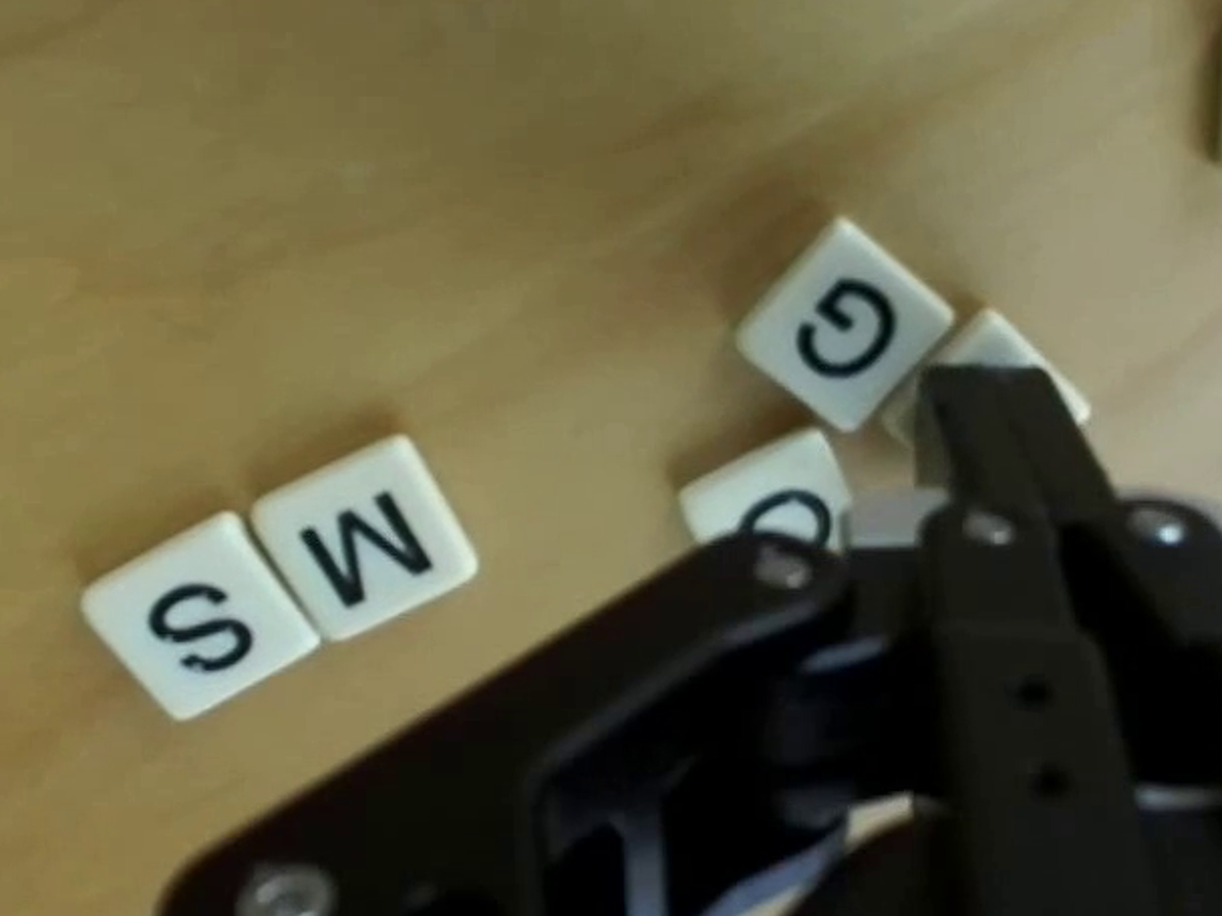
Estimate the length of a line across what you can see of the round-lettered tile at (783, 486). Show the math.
Real span: about 1.8 cm
Opposite edges: (692, 481), (850, 491)
Span in pixels = sqrt((850 - 692)^2 + (491 - 481)^2) = 158 px
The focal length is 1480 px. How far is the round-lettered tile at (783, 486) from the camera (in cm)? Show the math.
Distance from the camera = focal length * real span / span in pixels = 1480 * 1.8 / 158 = 16.9 cm
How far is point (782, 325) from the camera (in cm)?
16.2
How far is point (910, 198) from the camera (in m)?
0.165
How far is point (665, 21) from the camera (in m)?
0.151
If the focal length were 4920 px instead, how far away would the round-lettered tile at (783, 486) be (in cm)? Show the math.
Distance from the camera = focal length * real span / span in pixels = 4920 * 1.8 / 158 = 56.1 cm
